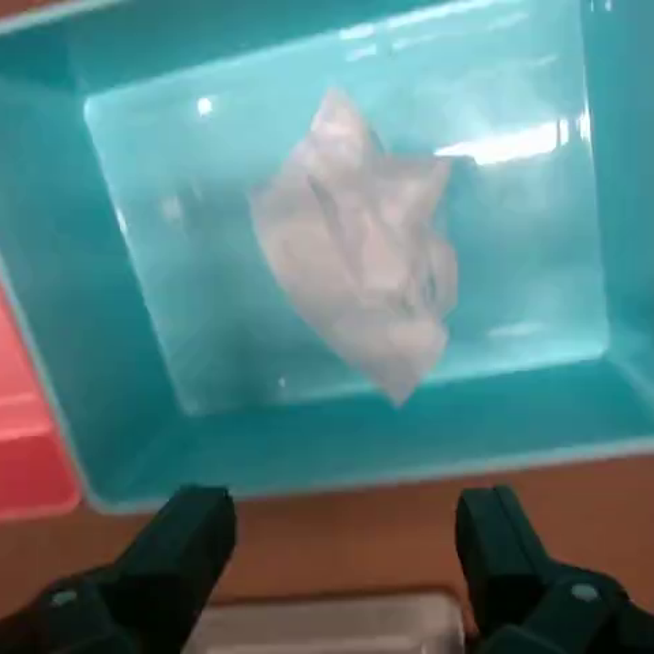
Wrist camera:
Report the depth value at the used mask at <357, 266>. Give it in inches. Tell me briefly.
Looking through the camera, the used mask at <357, 266> is about 12.7 in away.

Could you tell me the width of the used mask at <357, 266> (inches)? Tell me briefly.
The physical width of the used mask at <357, 266> comes out to 5.2 in.

